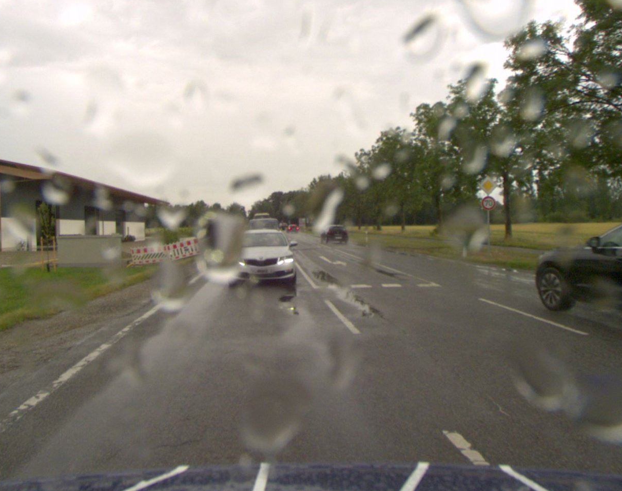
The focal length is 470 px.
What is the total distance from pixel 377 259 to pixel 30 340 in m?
15.4

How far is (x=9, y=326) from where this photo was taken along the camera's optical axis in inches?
323

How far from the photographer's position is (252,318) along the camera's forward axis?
26.9 ft

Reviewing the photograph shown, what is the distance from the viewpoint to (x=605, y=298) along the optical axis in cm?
692

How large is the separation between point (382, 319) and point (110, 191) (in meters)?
66.7

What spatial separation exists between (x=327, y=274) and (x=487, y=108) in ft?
74.7

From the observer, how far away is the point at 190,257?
25513mm

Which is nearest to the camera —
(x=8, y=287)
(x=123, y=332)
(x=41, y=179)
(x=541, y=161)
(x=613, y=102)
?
(x=123, y=332)

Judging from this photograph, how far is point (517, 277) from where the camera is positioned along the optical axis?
48.5 feet

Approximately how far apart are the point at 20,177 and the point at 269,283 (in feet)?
136

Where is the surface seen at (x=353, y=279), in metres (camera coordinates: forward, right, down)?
(13.45, 1.14, 0.97)

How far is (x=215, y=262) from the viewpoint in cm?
2068

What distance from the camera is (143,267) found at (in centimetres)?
2397

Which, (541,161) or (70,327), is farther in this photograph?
(541,161)

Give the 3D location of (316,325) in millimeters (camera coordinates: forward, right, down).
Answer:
(7721, 65, 1293)

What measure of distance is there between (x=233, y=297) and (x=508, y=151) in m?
28.6

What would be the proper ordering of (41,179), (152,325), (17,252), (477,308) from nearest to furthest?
(152,325), (477,308), (17,252), (41,179)

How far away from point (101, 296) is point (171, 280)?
3.55 meters

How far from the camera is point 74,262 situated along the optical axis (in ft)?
85.0

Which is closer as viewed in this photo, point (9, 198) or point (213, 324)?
point (213, 324)

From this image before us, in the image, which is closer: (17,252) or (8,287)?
(8,287)

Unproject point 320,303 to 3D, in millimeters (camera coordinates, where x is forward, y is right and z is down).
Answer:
(9637, 153, 1185)

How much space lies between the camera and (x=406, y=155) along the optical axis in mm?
43595
